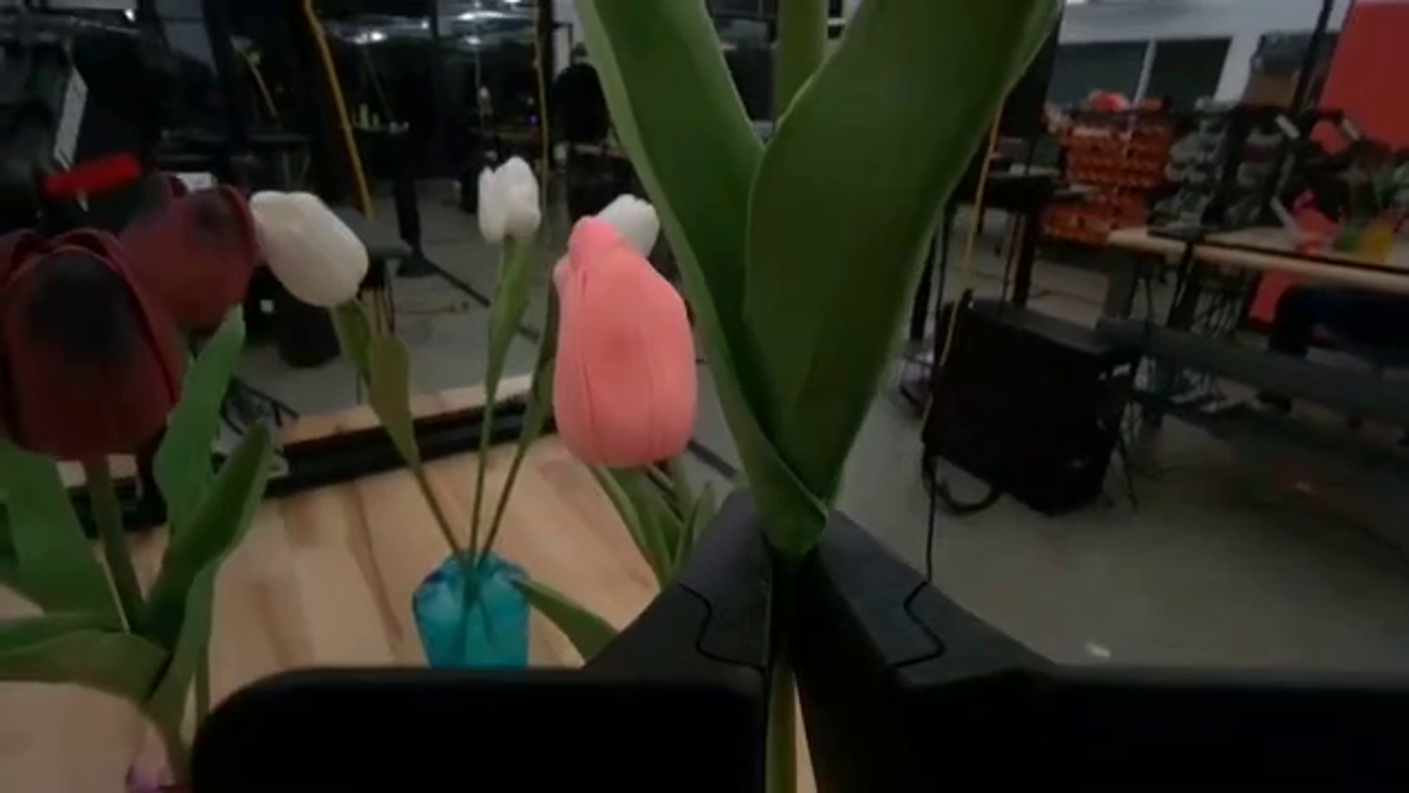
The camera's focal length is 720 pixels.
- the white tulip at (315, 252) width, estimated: 3.0 cm.
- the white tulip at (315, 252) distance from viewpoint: 26.3 cm.
